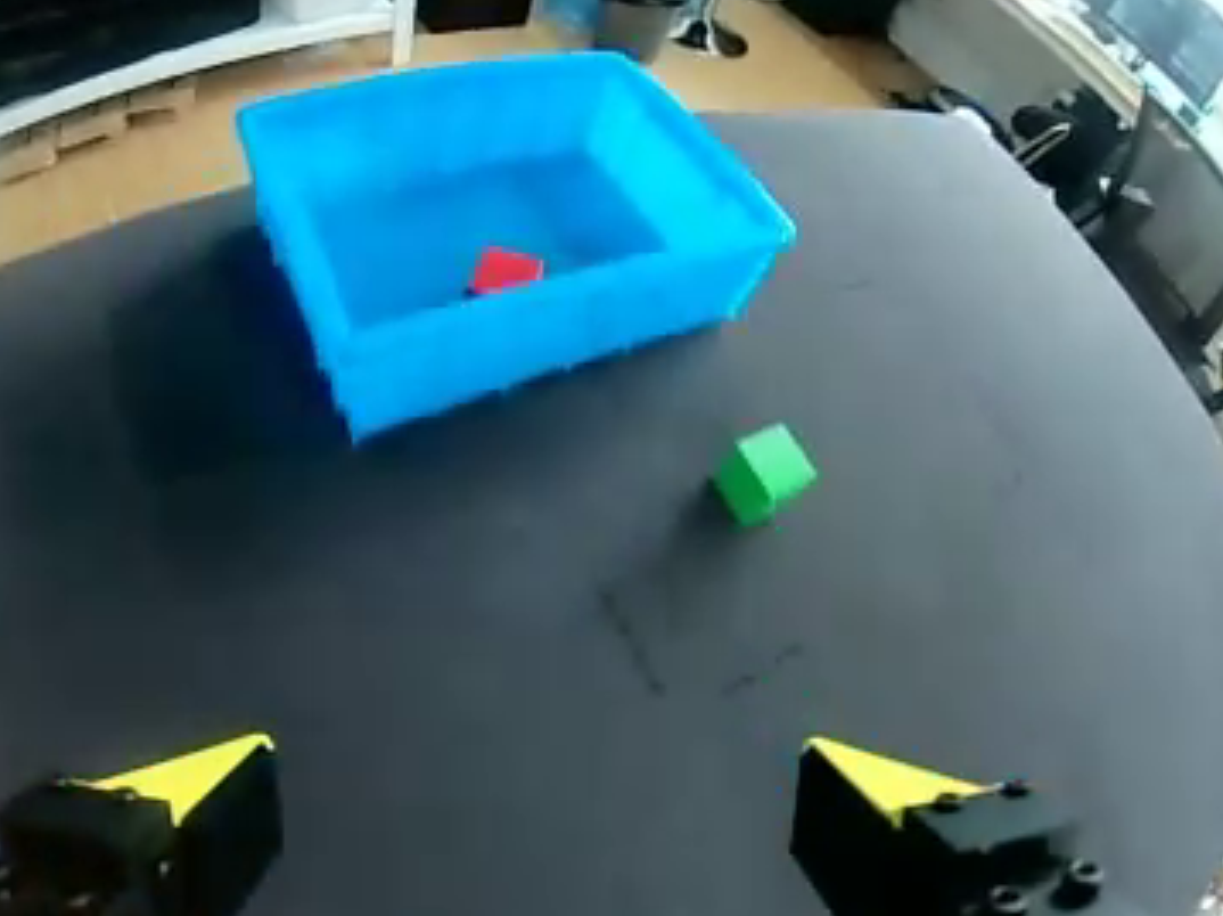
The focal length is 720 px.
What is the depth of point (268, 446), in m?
0.294
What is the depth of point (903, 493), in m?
0.344
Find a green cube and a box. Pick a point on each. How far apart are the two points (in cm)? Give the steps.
Green cube: at (766, 473), depth ~ 29.5 cm
Box: at (503, 357), depth ~ 29.7 cm
Gap in the image plane ~ 12.2 cm
Depth gap = 29.7 - 29.5 = 0.2 cm
Straight-line distance = sqrt(gap in the image plane**2 + depth gap**2) = sqrt(12.2**2 + 0.2**2) = 12.2 cm
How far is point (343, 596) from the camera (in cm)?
27.0
